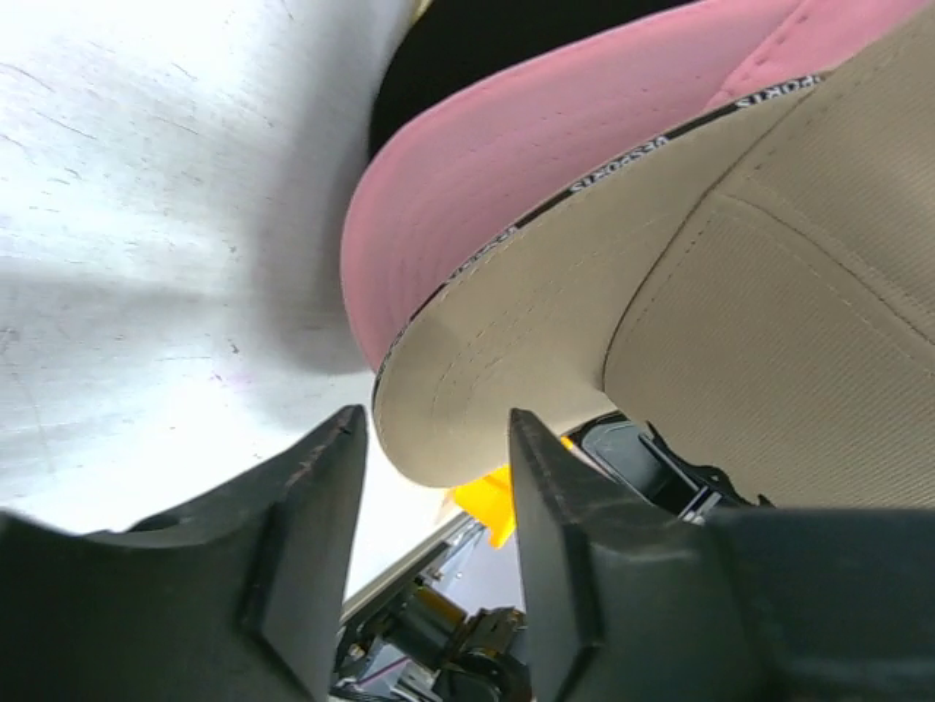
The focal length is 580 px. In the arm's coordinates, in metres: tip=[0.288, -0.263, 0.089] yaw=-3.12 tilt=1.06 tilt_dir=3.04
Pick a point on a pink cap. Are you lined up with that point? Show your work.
Pink cap: at (512, 161)
Spot straight below the gripper: (389, 396)
Offset right in the picture: about 0.055 m
Offset up in the picture: about 0.040 m
Picture right, in the arm's axes = (cos(yaw), sin(yaw)) = (cos(-3.12), sin(-3.12)) = (-1.000, -0.022)
Picture up, in the arm's axes = (-sin(yaw), cos(yaw)) = (0.022, -1.000)
Move = offset right * picture right + offset up * picture up = 0.055 * (-1.000, -0.022) + 0.040 * (0.022, -1.000) = (-0.054, -0.041) m
Goal = tip + move = (0.288, -0.263) + (-0.054, -0.041) = (0.234, -0.304) m
Distance to move = sqrt((-0.054)^2 + (-0.041)^2) = 0.068 m
Lined up (within 0.02 m)? 0.068 >= 0.02, so no
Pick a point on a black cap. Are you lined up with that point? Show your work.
Black cap: at (468, 44)
Spot straight below the gripper: (389, 396)
Offset right in the picture: about 0.092 m
Offset up in the picture: about 0.044 m
Picture right, in the arm's axes = (cos(yaw), sin(yaw)) = (cos(-3.12), sin(-3.12)) = (-1.000, -0.022)
Picture up, in the arm's axes = (-sin(yaw), cos(yaw)) = (0.022, -1.000)
Move = offset right * picture right + offset up * picture up = 0.092 * (-1.000, -0.022) + 0.044 * (0.022, -1.000) = (-0.091, -0.046) m
Goal = tip + move = (0.288, -0.263) + (-0.091, -0.046) = (0.197, -0.309) m
Distance to move = sqrt((-0.091)^2 + (-0.046)^2) = 0.102 m
Lined up (within 0.02 m)? 0.102 >= 0.02, so no
